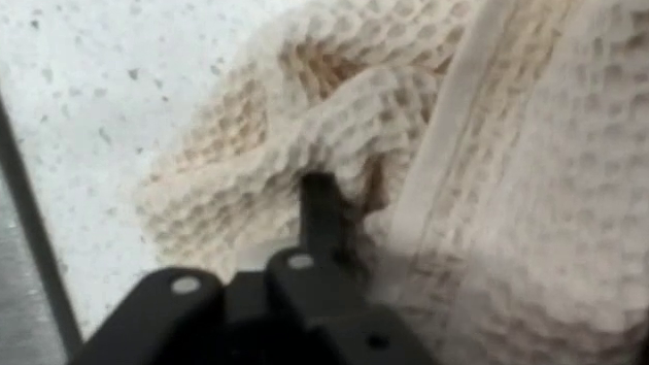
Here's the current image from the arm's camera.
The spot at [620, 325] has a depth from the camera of 11.8 centimeters.
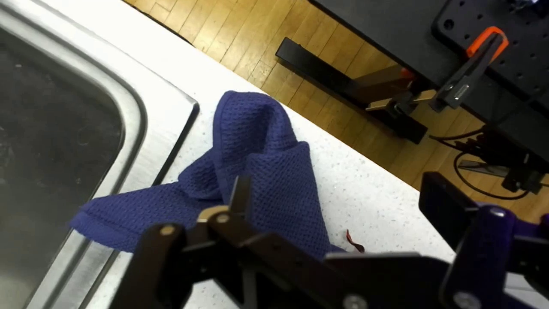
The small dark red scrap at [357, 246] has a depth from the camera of 32.9 centimeters.
